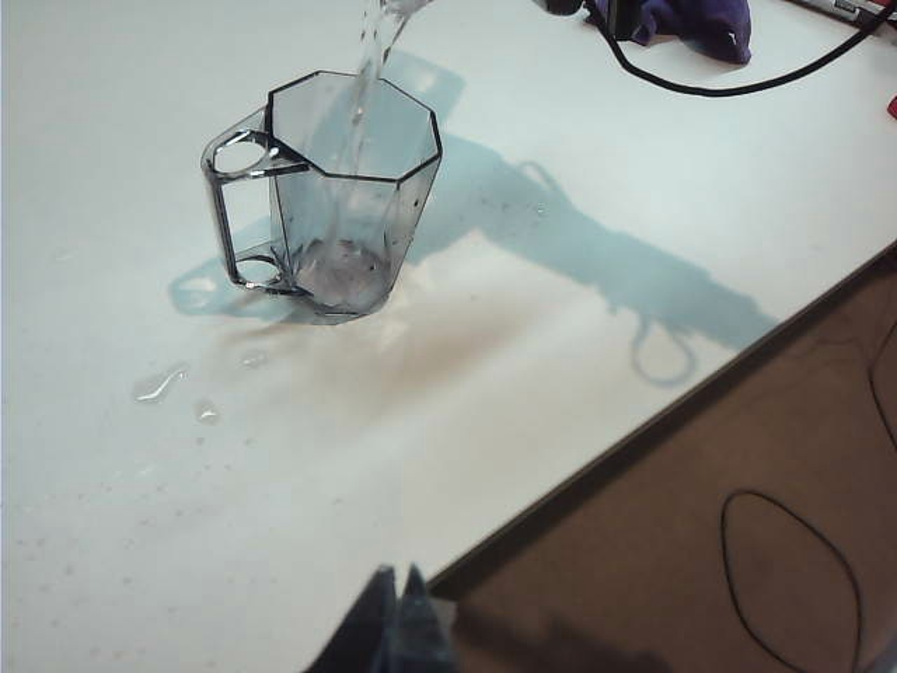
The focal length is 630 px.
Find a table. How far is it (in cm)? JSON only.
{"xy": [421, 421], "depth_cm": 32.5}
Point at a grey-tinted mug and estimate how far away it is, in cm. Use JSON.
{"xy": [344, 195], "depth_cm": 28.5}
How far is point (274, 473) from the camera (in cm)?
29.1
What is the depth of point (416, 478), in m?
0.306
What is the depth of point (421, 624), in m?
0.083
